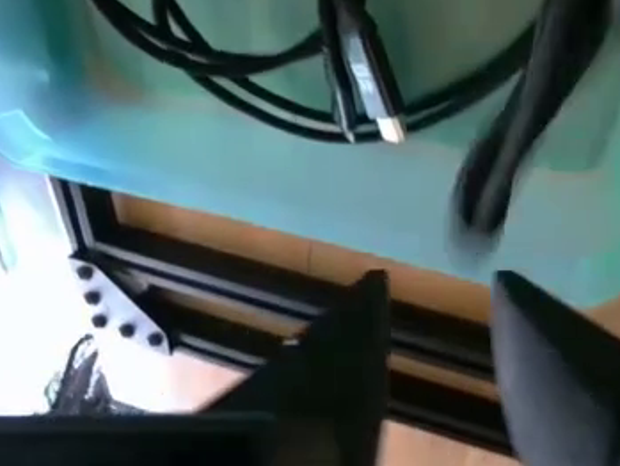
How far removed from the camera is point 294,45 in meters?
0.239

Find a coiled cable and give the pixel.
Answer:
[267, 8]

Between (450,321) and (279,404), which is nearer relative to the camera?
(279,404)

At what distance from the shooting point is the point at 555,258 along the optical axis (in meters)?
0.191

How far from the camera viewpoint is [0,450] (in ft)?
0.125

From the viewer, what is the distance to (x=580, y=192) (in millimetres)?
222

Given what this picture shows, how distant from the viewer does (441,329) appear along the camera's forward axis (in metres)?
0.289

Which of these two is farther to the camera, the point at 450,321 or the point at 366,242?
the point at 450,321

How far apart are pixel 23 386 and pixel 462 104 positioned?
279.7 centimetres

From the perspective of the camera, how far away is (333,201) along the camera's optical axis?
222 millimetres

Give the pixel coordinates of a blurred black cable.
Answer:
(567, 41)

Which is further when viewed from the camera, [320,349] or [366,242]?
[366,242]

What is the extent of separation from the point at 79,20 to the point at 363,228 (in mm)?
166

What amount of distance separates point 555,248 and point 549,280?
14 mm

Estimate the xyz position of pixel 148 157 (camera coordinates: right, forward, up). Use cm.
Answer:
(-6.5, 24.8, 3.1)

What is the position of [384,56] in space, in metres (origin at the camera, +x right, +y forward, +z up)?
(0.028, 0.208, 0.065)

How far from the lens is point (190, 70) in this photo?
22.5 cm

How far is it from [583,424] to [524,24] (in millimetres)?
170

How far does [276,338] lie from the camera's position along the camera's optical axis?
0.342 metres
